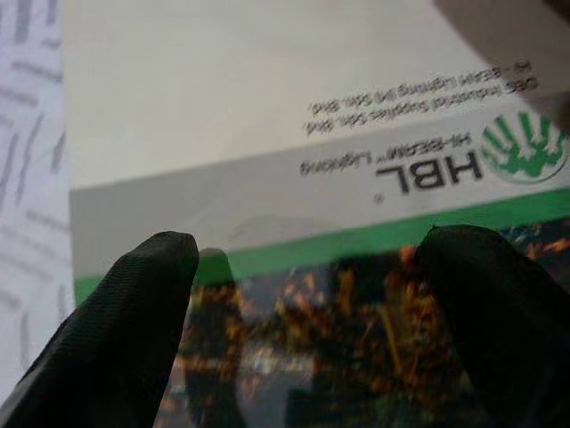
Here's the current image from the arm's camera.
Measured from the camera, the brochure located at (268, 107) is 0.137 m away.
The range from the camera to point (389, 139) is 0.126 m.
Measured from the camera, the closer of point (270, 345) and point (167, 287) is point (167, 287).
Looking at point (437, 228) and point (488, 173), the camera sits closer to point (437, 228).
